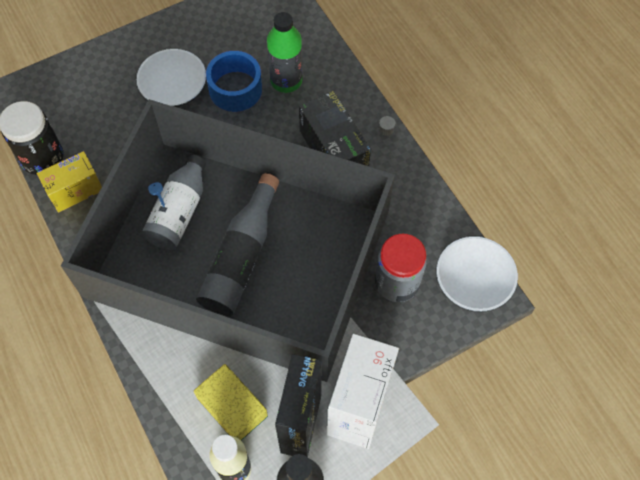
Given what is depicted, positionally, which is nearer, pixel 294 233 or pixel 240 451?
pixel 240 451

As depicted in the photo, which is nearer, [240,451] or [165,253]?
[240,451]

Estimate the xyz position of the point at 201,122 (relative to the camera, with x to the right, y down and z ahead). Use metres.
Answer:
(-0.183, -0.181, 1.304)

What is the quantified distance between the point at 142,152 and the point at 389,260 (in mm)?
433

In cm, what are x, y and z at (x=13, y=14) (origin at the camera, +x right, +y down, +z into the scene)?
(-83.8, -61.7, 231.3)

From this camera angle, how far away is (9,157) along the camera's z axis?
6.954ft

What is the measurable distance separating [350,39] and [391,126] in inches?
36.97

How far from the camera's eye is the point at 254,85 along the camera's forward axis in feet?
4.63

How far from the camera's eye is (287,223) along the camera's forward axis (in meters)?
1.35

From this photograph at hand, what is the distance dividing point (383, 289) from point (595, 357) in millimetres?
843

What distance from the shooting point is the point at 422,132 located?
2157mm

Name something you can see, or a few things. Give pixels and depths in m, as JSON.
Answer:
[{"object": "sponge", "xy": [231, 403], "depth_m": 1.191}, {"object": "box", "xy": [70, 181], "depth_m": 1.320}]

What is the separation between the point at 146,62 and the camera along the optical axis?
57.48 inches

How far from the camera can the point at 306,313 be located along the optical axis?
1.29 metres

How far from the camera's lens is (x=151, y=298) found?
117.7cm

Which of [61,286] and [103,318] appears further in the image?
[61,286]

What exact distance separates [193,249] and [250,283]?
10.8cm

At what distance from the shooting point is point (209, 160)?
1401 mm
